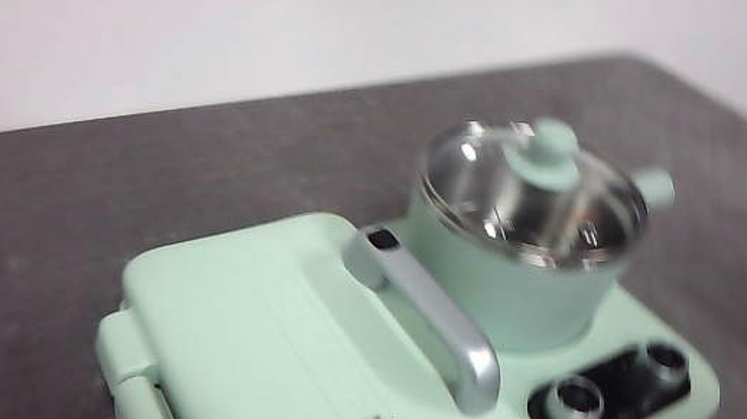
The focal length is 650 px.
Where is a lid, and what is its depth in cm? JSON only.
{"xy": [516, 185], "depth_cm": 43.1}
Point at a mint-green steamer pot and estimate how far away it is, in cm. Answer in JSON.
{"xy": [545, 272], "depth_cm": 39.3}
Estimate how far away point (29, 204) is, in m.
0.567
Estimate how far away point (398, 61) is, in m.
0.850
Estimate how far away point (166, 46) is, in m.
0.680
